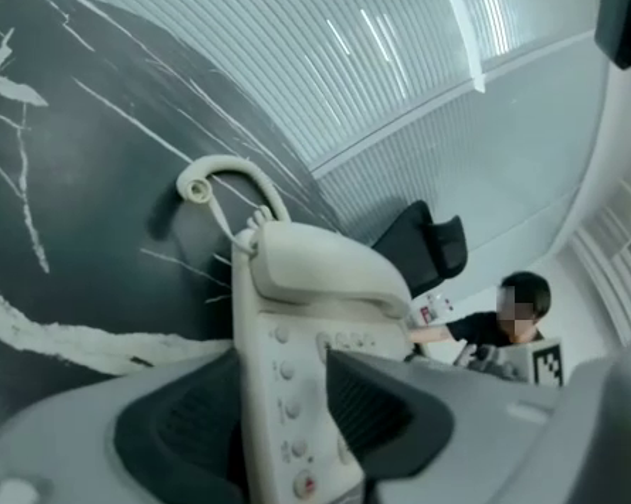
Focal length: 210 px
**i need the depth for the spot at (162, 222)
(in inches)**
Maybe 4.2 in.

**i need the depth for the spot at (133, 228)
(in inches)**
Maybe 3.4 in.

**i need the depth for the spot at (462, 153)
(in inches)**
Maybe 30.6 in.

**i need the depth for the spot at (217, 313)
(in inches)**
Maybe 4.6 in.

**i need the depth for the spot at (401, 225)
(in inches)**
Maybe 35.1 in.

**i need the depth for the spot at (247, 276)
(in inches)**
Maybe 4.2 in.

